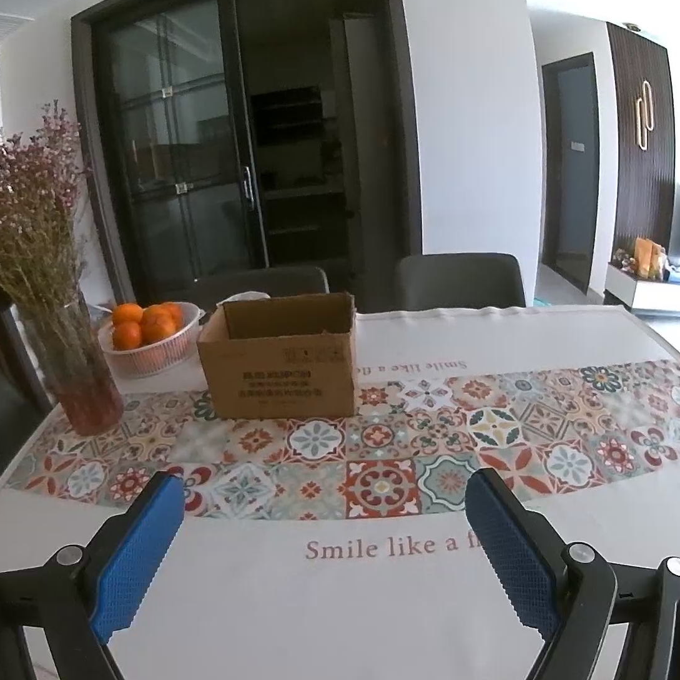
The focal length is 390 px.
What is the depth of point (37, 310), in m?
0.490
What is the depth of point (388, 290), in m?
2.001
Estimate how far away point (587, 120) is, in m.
2.149
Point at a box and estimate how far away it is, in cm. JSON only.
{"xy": [277, 358], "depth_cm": 55.5}
